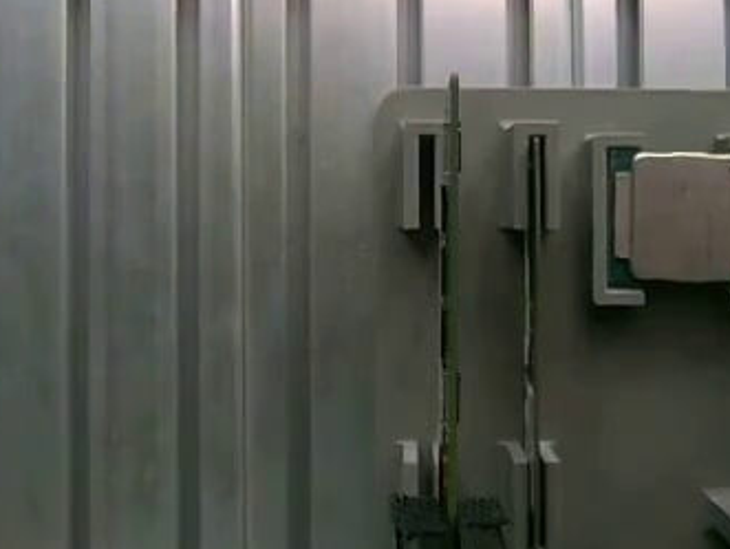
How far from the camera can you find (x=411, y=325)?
308 mm

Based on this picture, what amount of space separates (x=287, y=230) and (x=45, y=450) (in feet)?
0.384

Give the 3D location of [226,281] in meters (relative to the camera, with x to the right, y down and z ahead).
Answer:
(-0.050, 0.002, 0.316)

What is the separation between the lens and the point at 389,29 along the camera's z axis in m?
0.307

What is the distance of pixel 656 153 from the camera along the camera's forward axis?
29.9 centimetres

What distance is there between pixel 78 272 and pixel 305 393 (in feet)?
0.305

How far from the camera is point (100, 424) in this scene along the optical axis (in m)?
0.320

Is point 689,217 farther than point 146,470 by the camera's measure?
No

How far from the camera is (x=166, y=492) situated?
0.321m

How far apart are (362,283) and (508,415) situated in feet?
0.225

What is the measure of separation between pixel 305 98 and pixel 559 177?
96 mm

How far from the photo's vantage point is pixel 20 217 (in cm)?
31.6

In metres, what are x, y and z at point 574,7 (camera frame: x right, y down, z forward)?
(0.076, -0.097, 0.307)

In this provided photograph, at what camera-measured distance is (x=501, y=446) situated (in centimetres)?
30.4

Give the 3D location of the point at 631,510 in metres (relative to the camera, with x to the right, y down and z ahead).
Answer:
(0.094, 0.082, 0.307)

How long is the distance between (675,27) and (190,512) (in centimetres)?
24.7

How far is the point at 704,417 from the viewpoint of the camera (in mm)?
305

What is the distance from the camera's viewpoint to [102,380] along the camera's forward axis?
12.55 inches

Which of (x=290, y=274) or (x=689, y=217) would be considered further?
(x=290, y=274)

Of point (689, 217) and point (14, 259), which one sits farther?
point (14, 259)

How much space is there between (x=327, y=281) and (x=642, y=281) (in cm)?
11.0
